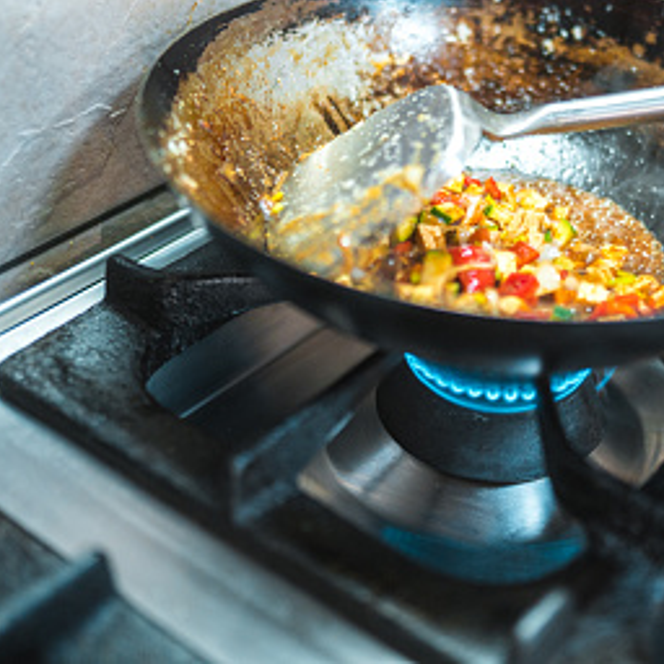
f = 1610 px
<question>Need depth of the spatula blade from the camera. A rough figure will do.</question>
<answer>69 centimeters</answer>
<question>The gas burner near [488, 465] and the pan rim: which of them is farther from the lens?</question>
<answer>the gas burner</answer>
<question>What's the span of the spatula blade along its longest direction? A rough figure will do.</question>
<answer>11 centimeters</answer>
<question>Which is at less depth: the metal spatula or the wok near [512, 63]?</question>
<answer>the metal spatula</answer>
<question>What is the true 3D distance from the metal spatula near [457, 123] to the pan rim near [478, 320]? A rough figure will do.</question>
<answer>16 centimeters</answer>
